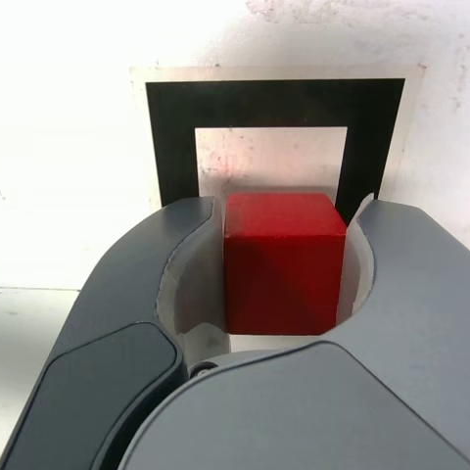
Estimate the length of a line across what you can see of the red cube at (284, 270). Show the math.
True size ≈ 5.4 cm
Endpoints: (284, 193), (284, 334)
Size in the image = 334 − 193 = 141 px
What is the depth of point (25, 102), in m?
0.154
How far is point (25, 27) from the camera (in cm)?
13.8
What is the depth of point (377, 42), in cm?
13.3
